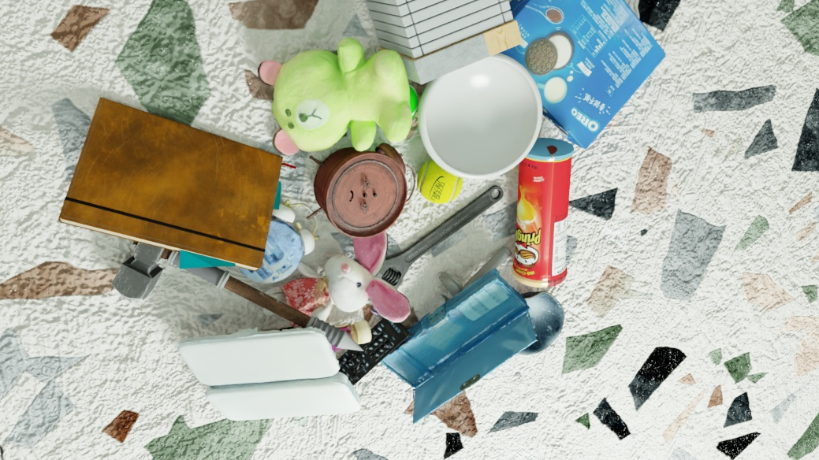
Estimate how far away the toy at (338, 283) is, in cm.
100.6
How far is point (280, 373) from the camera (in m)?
0.947
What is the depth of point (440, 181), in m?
1.006
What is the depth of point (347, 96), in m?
0.864
